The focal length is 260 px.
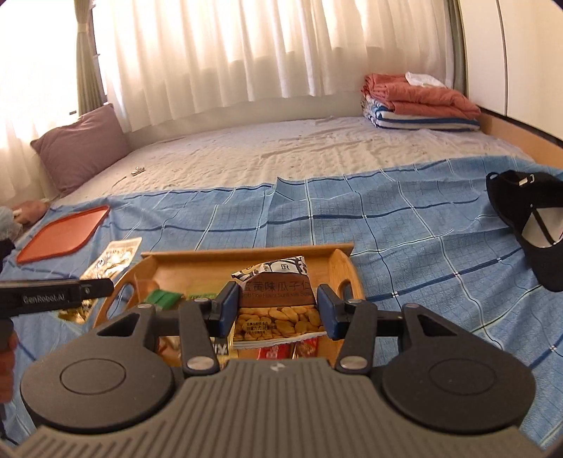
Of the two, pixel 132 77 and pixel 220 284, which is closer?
pixel 220 284

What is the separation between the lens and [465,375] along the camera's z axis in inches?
1.68

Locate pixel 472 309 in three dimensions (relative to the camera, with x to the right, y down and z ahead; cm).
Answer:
(25.5, 11.1, 26.3)

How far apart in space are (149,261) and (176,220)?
6.39 inches

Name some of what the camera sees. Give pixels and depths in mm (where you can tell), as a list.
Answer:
- purple pillow (81, 144): 1135 mm
- gold pouch (113, 257)
- sunflower-seed packet (278, 299): 138 mm
- wooden tray (246, 252): 422 mm

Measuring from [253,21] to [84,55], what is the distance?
3.790ft

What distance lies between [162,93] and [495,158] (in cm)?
171.8

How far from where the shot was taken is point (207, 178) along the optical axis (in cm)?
81.7

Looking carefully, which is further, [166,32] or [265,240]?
[166,32]

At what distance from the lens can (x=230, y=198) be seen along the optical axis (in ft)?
2.125

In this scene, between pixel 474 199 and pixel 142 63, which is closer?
pixel 474 199

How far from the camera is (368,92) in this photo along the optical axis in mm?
1308

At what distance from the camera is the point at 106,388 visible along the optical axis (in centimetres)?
4.0

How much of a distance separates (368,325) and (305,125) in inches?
52.23

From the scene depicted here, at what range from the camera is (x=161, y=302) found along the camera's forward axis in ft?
1.081

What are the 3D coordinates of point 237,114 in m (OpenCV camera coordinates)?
(-0.245, -0.654, 1.459)

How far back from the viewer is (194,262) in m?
0.435

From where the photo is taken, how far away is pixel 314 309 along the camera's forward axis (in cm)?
13.1
